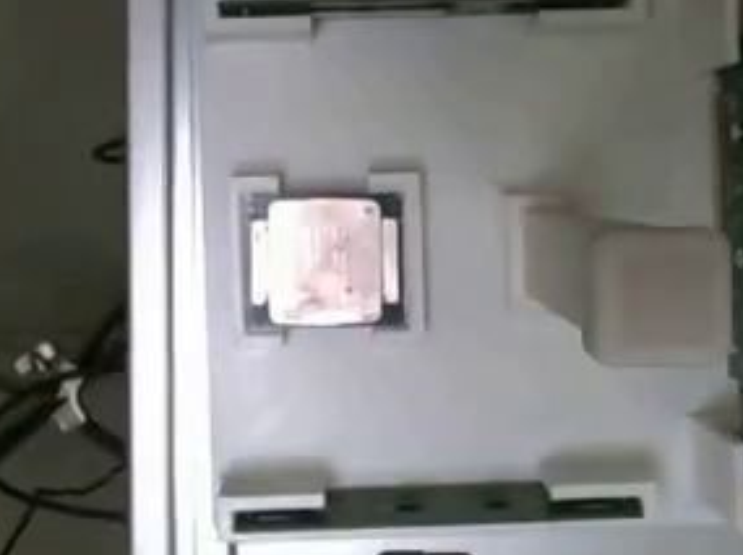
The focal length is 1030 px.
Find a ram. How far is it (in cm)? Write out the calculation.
Location: (405, 501)
Edge pixels: (232, 513), (641, 497)
Size in pixels = sqrt((641 - 232)^2 + (513 - 497)^2) = 409 px
Actual size ≈ 13.6 cm
Depth = focal length * actual size / size in pixels = 1030 * 13.6 / 409 = 34.2 cm
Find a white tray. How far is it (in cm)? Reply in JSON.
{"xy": [561, 121], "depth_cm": 35.4}
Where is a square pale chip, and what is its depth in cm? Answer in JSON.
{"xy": [319, 259], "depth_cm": 34.1}
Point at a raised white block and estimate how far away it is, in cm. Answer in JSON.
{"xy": [645, 293], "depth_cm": 21.4}
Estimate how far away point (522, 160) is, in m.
0.35
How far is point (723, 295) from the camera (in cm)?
21.4
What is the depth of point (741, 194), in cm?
33.0
